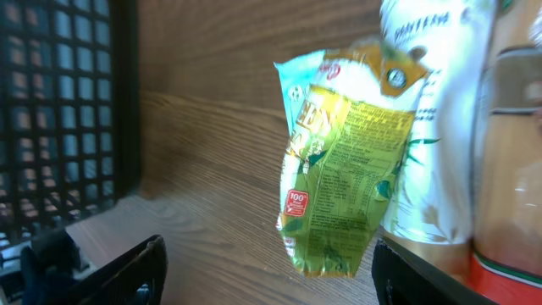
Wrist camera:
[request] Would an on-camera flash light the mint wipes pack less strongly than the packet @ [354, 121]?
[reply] yes
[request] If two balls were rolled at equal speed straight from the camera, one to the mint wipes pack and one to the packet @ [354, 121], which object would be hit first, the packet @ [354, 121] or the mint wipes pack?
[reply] the packet
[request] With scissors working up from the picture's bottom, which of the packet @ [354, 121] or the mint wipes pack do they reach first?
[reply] the packet
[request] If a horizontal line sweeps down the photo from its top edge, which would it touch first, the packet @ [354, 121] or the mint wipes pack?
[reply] the mint wipes pack
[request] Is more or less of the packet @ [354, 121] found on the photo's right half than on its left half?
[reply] more
